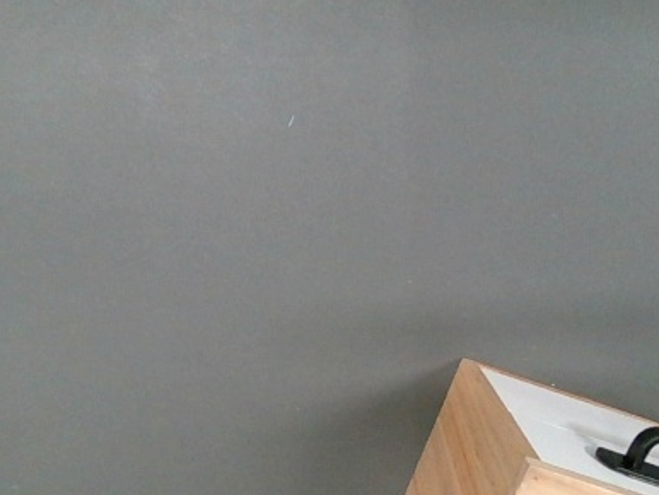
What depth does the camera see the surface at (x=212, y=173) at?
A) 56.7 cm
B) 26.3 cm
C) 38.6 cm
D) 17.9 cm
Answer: A
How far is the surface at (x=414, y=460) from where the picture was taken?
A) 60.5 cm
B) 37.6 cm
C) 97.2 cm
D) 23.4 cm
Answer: A
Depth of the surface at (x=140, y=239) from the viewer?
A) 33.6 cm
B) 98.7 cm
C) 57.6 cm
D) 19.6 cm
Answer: C
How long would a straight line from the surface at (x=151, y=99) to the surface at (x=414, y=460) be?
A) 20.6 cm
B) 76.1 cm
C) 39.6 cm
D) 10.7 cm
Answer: C
